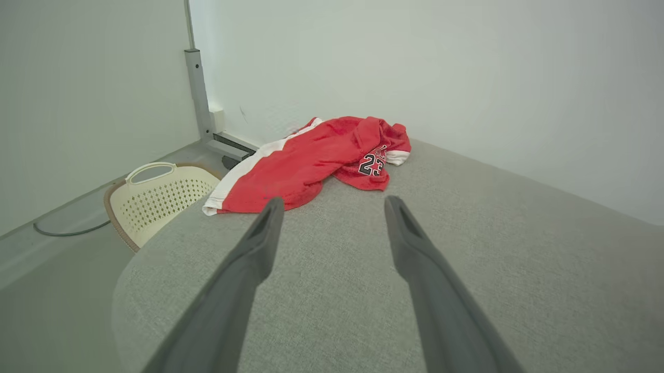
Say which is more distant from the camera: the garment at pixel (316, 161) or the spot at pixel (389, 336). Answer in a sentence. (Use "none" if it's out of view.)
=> The farther one is the garment at pixel (316, 161).
